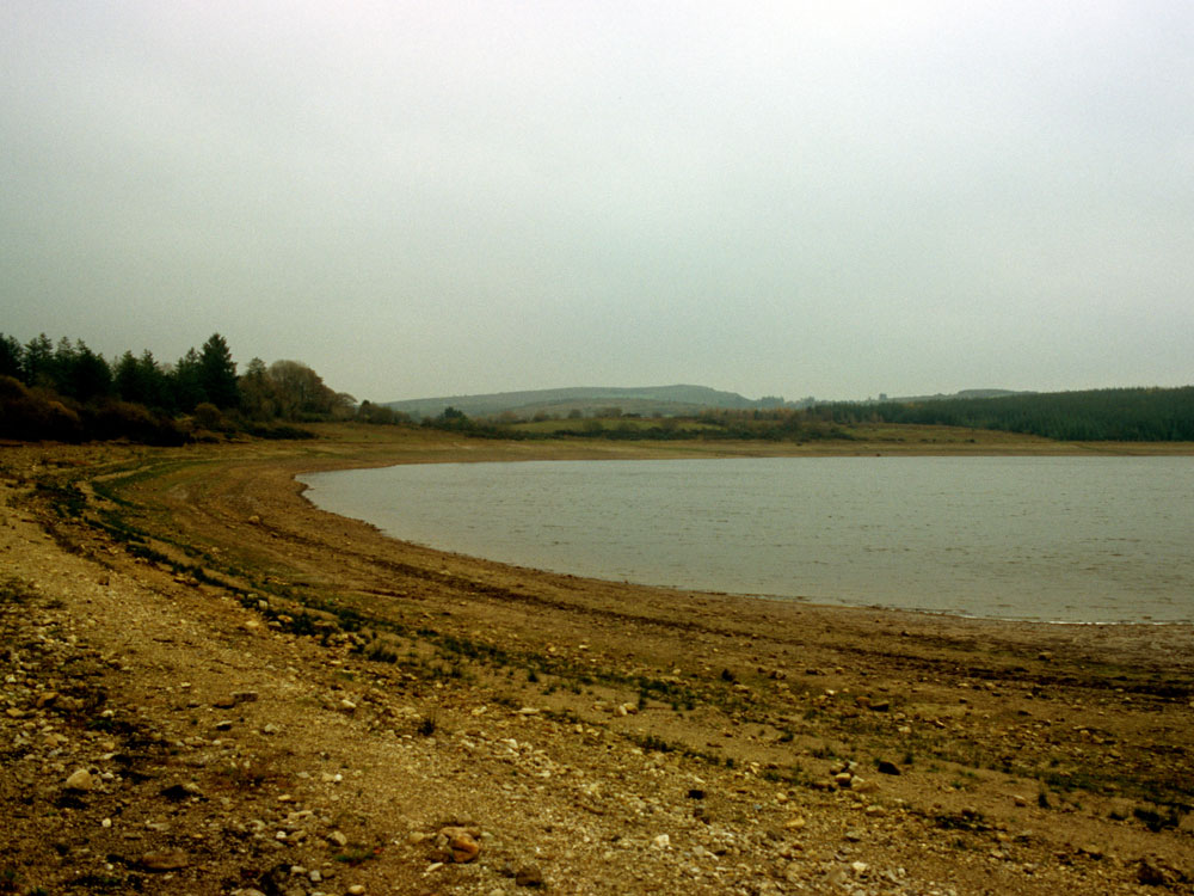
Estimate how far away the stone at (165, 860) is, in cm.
397.9
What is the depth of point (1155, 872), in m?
5.246
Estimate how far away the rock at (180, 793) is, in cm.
470.3
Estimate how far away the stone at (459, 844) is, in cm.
453.5
